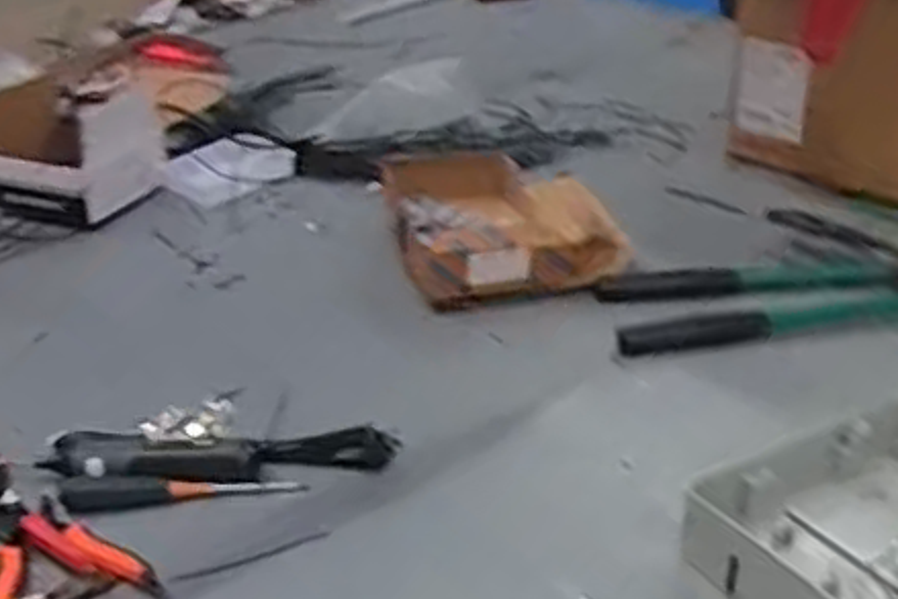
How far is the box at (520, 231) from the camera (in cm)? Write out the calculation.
Opposite edges: (395, 237), (628, 238)
Actual span ≈ 23.7 cm
Apparent span = √((628 − 395)² + (238 − 237)²) = 233 px
Focal length ≈ 1200 px
Distance from the camera = focal length × actual span ÷ apparent span = 1200 × 23.7 ÷ 233 = 122.1 cm
